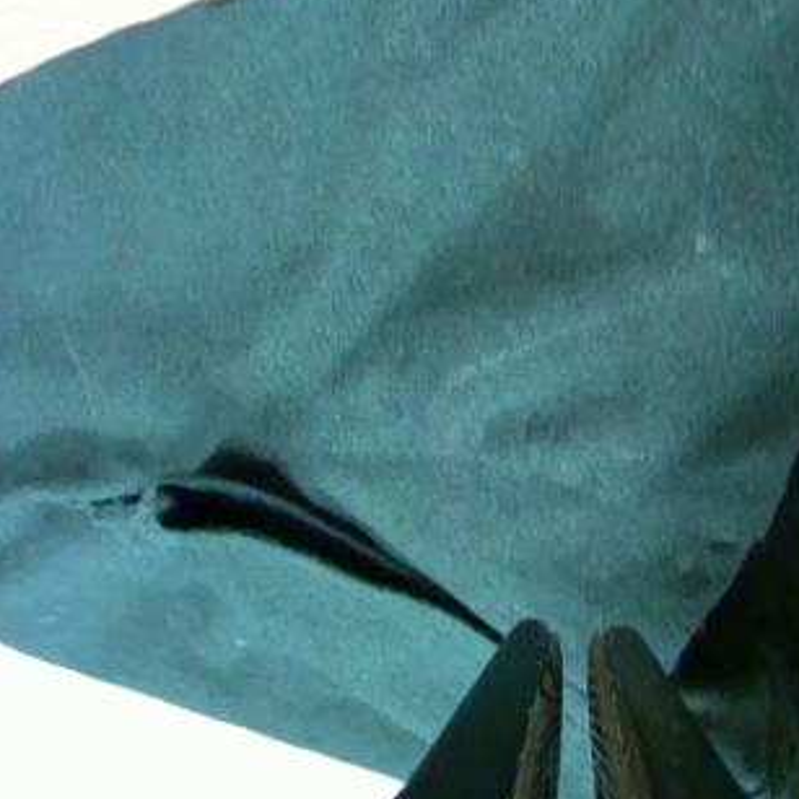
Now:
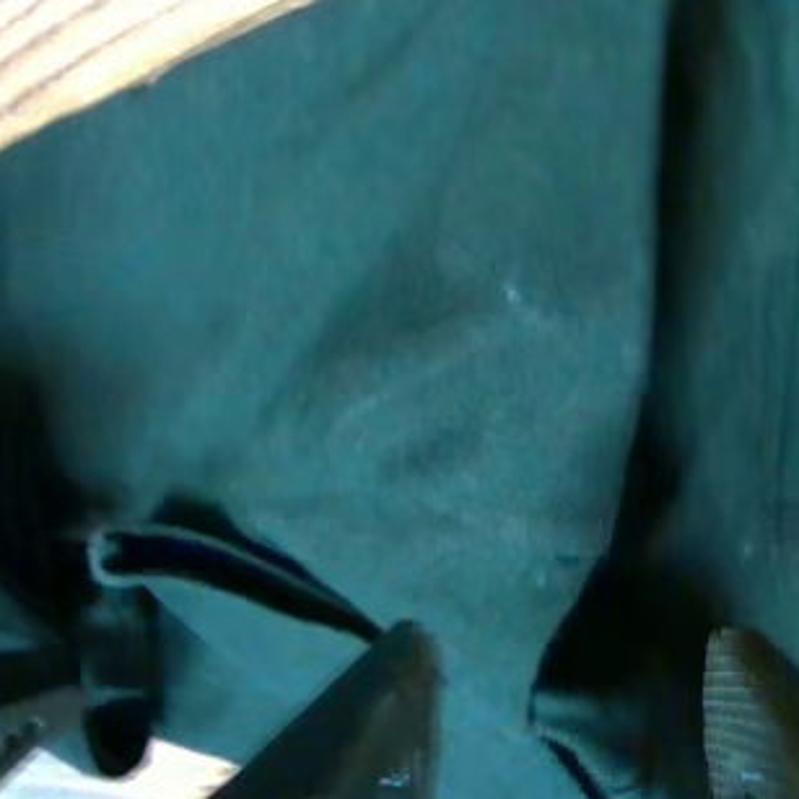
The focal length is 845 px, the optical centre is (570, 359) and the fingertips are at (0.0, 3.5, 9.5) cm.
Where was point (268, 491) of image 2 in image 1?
[340, 450]
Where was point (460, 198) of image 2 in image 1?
[624, 132]
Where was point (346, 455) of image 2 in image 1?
[450, 416]
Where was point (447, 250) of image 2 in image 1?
[605, 190]
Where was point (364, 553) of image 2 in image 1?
[458, 524]
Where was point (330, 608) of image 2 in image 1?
[407, 581]
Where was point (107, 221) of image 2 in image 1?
[172, 146]
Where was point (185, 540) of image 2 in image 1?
[244, 497]
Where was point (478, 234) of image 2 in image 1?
[653, 173]
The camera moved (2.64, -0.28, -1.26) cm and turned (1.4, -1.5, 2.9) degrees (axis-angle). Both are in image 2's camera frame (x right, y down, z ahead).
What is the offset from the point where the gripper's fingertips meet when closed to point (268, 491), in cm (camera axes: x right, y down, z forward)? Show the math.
In image 1: (340, 450)
Lens distortion: small
Without the rotation = (340, 450) rotated by (-1.4, 1.5, -2.9) degrees = (368, 481)
Parallax in x = 368 − 268 = 100 px
Pixels from centre = 368 − 570 = -202 px
Depth = (focal length × move right − pixels from centre × move ahead) ÷ parallax = (845 × 2.64 − (-202) × (-1.26)) ÷ 100 = (2230.8 − 254.52) ÷ 100 = 1976.28 ÷ 100 = 19.8 cm
Right of the camera = (x − centre x) × depth ÷ focal length = (268 − 570) × 19.8 ÷ 845 = -7.1 cm
Down from the camera = (y − centre y) × depth ÷ focal length = (491 − 359) × 19.8 ÷ 845 = 3.1 cm
From the fingertips = (right, down, depth) − fingertips = (-7.1, 3.1, 19.8) − (0.0, 3.5, 9.5) = (-7.1, -0.4, 10.3) cm
Between the fingers? no
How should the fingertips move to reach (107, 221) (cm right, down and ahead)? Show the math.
In image 1: (172, 146)
Lens distortion: small
Without the rotation = (172, 146) rotated by (-1.4, 1.5, -2.9) degrees = (191, 190)
Parallax in x = 191 − 107 = 84 px
Pixels from centre = 191 − 570 = -379 px
Depth = (focal length × move right − pixels from centre × move ahead) ÷ parallax = (845 × 2.64 − (-379) × (-1.26)) ÷ 84 = (2230.8 − 477.54) ÷ 84 = 1753.26 ÷ 84 = 20.9 cm
Right of the camera = (x − centre x) × depth ÷ focal length = (107 − 570) × 20.9 ÷ 845 = -11.5 cm
Down from the camera = (y − centre y) × depth ÷ focal length = (221 − 359) × 20.9 ÷ 845 = -3.4 cm
From the fingertips = (right, down, depth) − fingertips = (-11.5, -3.4, 20.9) − (0.0, 3.5, 9.5) = (-11.5, -6.9, 11.4) cm
Between the fingers? no
